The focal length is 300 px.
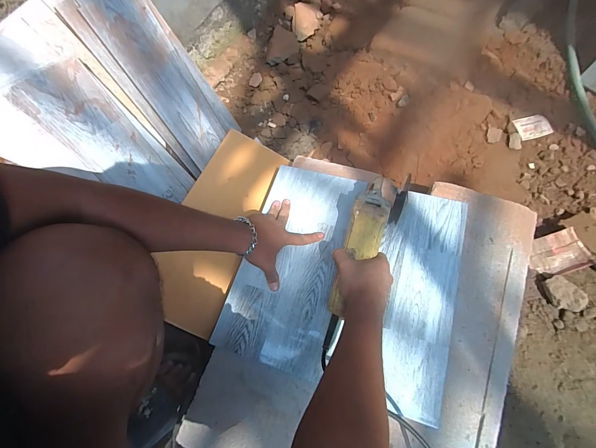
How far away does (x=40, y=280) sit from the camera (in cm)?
25.2

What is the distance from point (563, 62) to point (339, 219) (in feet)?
2.54

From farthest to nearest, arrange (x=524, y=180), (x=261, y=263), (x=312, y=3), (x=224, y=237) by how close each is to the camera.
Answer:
(x=312, y=3) > (x=524, y=180) > (x=261, y=263) > (x=224, y=237)

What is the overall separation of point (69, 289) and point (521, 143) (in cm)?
91.8

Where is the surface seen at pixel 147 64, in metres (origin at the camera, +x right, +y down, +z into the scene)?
(-0.284, -0.302, 0.573)

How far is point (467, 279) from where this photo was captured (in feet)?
1.83

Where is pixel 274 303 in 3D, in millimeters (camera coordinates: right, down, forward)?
(-44, 148, 568)

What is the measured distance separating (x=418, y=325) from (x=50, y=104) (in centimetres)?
73.3

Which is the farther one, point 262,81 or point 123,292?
point 262,81

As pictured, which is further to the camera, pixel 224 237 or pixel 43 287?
pixel 224 237

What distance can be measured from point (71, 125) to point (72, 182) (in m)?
0.29

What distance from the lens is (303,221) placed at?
628 mm

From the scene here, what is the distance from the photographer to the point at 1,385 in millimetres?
231

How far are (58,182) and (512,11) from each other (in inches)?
47.25

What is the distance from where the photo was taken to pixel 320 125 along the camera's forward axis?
0.81 metres

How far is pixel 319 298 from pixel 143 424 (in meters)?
0.37

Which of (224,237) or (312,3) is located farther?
(312,3)

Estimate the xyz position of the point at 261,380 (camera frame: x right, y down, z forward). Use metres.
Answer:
(-0.062, 0.270, 0.523)

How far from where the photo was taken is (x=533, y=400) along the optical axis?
54.4cm

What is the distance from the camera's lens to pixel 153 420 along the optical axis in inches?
20.84

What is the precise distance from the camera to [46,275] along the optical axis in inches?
9.99

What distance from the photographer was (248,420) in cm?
50.4

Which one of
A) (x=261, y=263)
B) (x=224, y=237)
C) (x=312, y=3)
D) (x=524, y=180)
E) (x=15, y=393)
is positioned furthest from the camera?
(x=312, y=3)
